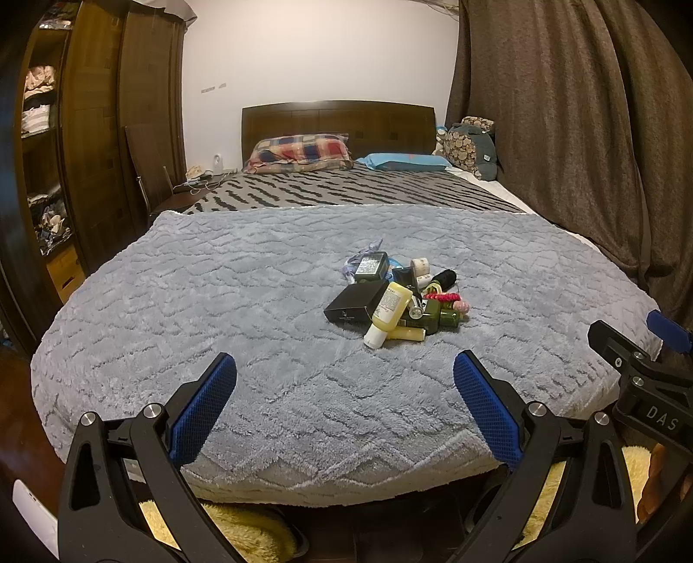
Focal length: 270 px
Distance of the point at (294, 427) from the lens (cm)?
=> 23.3
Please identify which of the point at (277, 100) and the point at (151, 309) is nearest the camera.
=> point at (151, 309)
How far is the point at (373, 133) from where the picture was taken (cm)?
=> 178.2
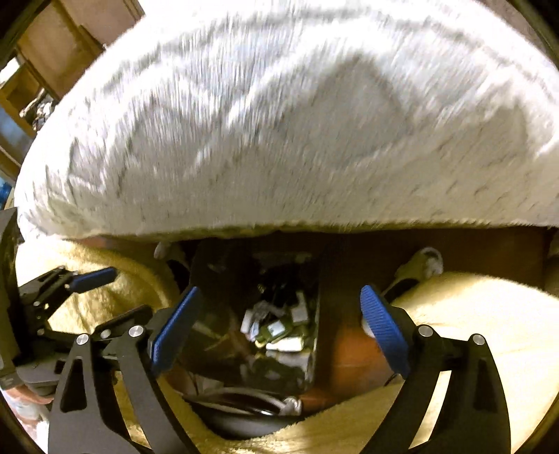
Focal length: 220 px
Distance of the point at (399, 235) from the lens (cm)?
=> 45.5
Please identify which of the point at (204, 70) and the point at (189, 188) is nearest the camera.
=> point at (204, 70)
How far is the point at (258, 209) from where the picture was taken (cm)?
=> 15.8
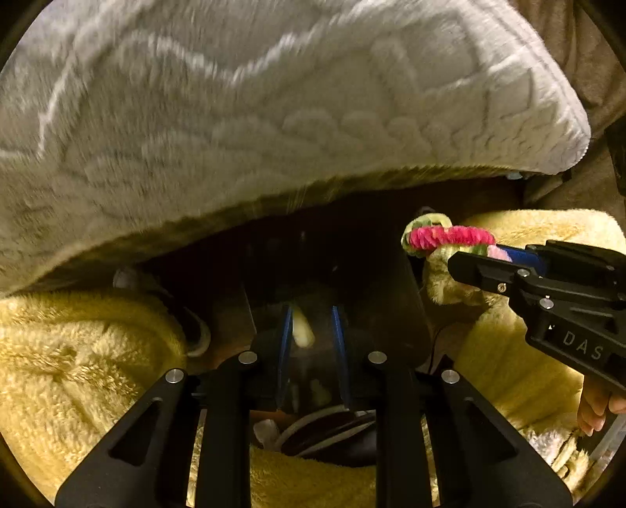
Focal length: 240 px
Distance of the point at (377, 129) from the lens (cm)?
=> 12.2
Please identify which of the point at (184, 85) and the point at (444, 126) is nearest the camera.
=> point at (184, 85)
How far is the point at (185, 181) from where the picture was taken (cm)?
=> 10.7
